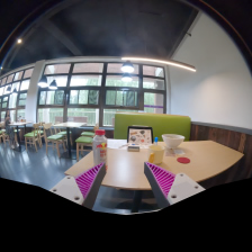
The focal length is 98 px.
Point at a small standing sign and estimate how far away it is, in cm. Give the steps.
Location: (139, 136)
Opposite edges: (127, 135), (152, 135)
Apparent span = 152 − 127 = 25 px
Real span ≈ 24.3 cm
Distance from the camera = focal length × real span ÷ apparent span = 98 × 24.3 ÷ 25 = 95.3 cm
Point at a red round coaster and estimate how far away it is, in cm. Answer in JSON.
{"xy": [184, 160], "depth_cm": 49.1}
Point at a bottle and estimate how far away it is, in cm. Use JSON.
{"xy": [100, 144], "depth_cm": 39.8}
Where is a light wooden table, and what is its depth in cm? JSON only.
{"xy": [130, 169], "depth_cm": 45.0}
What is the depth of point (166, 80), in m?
3.067
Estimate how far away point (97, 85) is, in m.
3.083
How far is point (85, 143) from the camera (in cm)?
206.9
